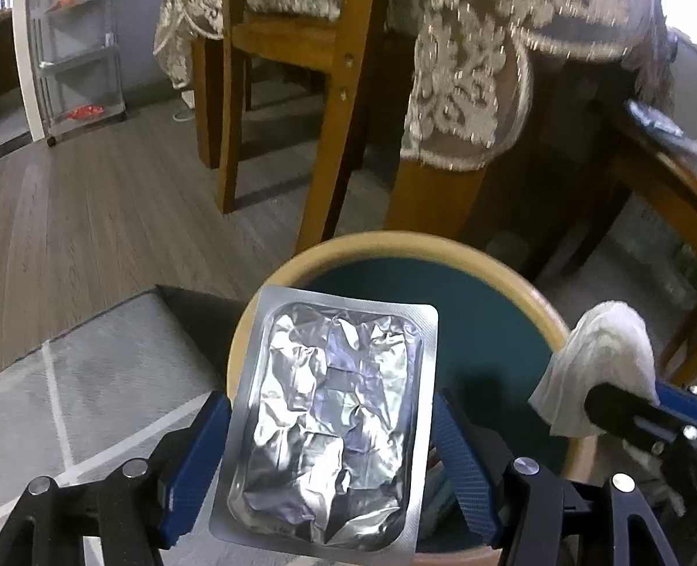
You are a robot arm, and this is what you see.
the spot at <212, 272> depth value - 0.608 m
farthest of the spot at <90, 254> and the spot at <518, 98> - The spot at <90, 254>
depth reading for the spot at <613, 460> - 0.453 m
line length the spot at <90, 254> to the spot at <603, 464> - 1.062 m
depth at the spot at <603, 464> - 0.448 m
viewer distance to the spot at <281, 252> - 0.674 m
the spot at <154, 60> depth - 1.113 m
